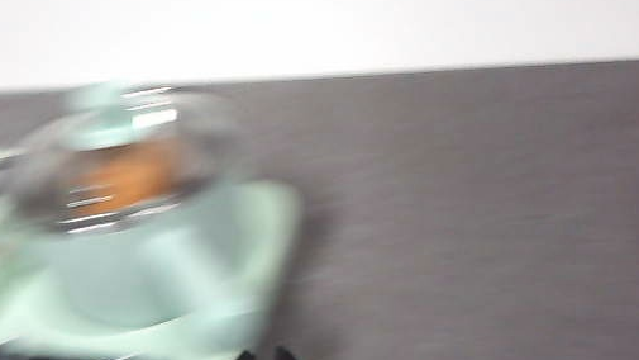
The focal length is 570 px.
From one end to the other, the lid is roughly 14.3 centimetres.
